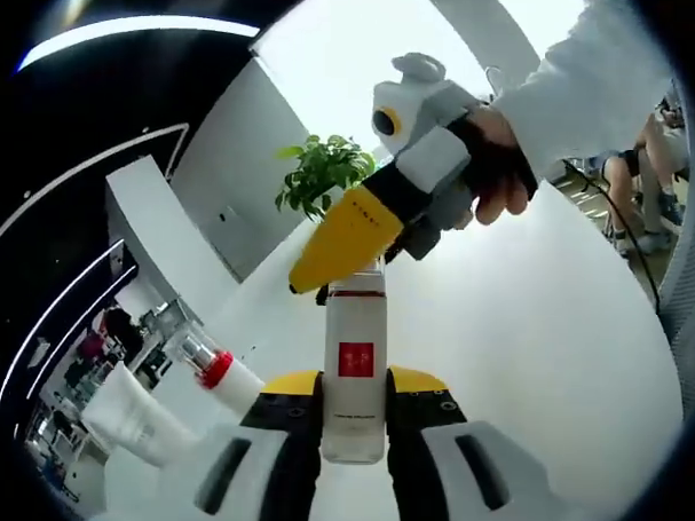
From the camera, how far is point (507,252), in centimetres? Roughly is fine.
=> 26 cm
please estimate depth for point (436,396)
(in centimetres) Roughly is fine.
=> 7 cm
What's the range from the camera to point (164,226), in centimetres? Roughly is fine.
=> 212 cm
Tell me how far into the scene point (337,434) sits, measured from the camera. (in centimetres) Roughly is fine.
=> 8 cm
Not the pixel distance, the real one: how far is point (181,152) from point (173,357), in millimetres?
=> 3833 mm
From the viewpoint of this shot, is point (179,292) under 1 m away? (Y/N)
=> N
